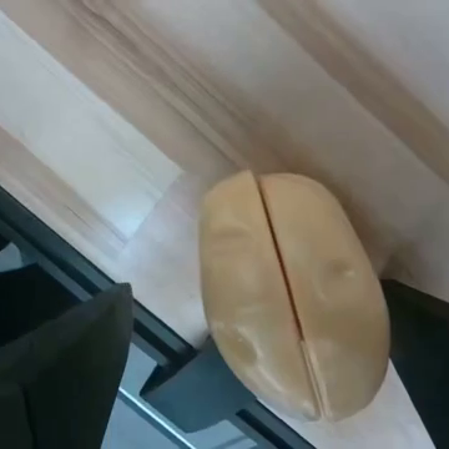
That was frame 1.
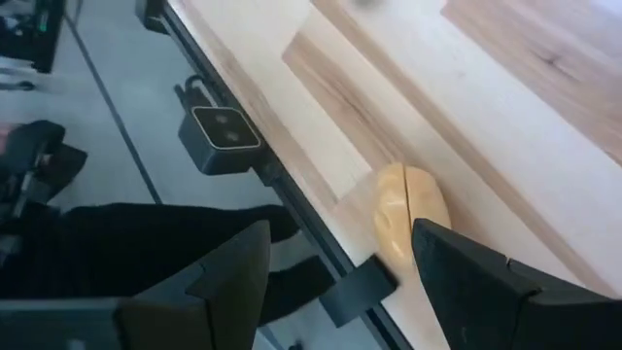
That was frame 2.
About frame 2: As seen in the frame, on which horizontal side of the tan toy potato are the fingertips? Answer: left
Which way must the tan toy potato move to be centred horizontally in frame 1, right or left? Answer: left
